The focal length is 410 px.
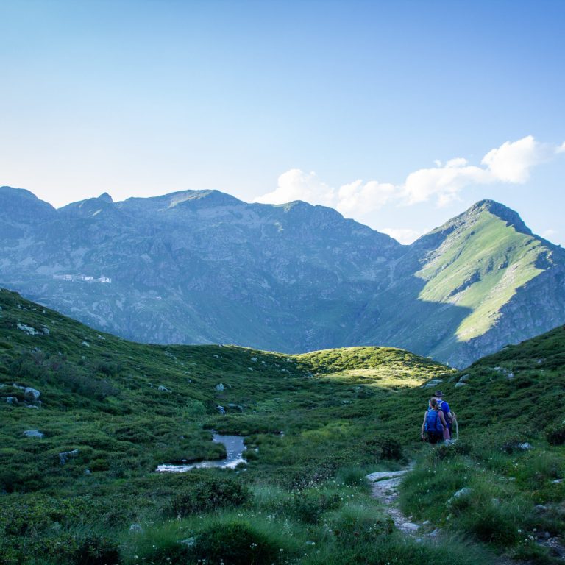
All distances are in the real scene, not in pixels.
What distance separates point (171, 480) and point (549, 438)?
1625cm

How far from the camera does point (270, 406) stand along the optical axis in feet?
165

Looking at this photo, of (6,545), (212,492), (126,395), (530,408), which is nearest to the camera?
(6,545)

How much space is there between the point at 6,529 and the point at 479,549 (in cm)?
1090

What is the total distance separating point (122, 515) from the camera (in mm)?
12211

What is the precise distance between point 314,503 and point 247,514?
2483mm

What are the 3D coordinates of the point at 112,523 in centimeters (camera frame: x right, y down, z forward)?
(-490, 693, 1166)

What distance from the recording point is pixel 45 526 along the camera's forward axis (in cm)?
1052

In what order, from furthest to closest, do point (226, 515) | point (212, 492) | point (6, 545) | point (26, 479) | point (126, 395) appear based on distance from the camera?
point (126, 395)
point (26, 479)
point (212, 492)
point (226, 515)
point (6, 545)

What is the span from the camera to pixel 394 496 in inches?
545

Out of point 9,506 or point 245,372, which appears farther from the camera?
point 245,372

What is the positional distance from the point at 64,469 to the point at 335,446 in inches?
644

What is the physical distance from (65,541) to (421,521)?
28.6 ft

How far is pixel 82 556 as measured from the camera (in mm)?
8625

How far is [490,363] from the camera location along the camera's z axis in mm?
43031

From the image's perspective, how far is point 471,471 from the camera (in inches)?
484

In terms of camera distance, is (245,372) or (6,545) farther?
(245,372)

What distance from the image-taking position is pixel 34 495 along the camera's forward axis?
1596cm

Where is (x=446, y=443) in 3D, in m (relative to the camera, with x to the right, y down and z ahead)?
(6.86, 6.74, 16.91)

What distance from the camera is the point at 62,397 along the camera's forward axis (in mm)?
32812

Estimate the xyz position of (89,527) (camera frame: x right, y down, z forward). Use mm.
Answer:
(-5109, 6490, 10719)

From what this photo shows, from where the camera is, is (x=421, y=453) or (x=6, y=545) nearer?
(x=6, y=545)

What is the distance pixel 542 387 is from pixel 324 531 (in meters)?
22.7
